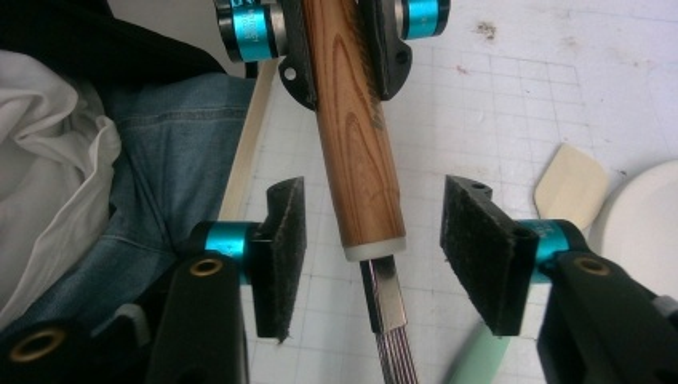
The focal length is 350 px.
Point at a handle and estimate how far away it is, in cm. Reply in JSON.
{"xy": [352, 124], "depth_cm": 9.5}
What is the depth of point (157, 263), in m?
0.306
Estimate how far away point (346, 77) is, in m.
0.098
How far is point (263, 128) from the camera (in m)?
0.247
